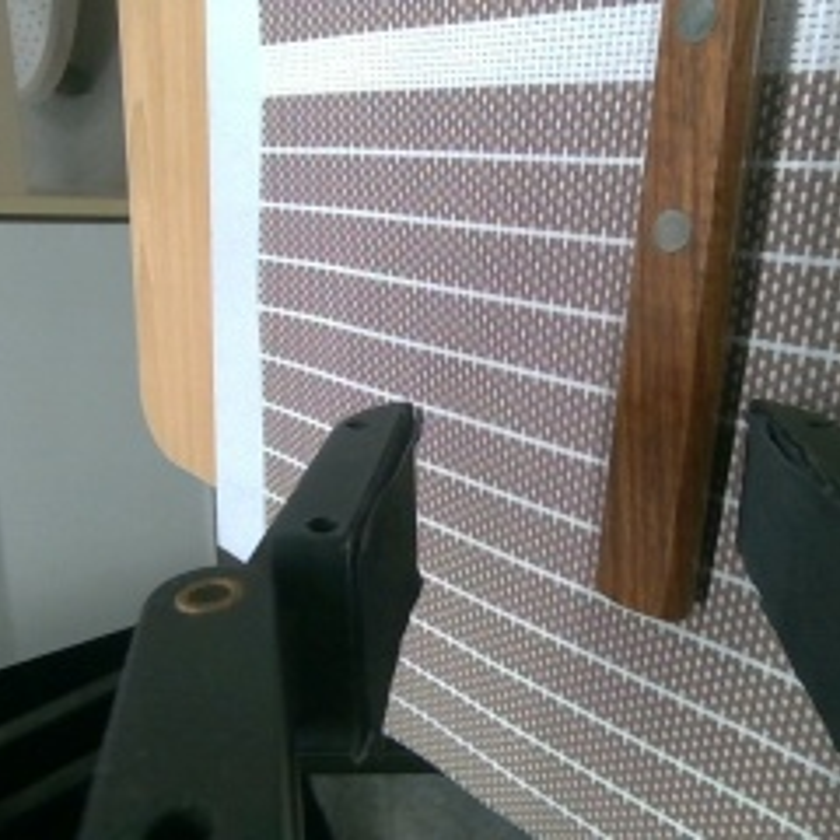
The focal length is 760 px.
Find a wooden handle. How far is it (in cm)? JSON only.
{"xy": [673, 334], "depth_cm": 11.0}
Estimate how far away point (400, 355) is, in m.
0.167
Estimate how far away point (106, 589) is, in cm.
118.8
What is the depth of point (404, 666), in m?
0.184
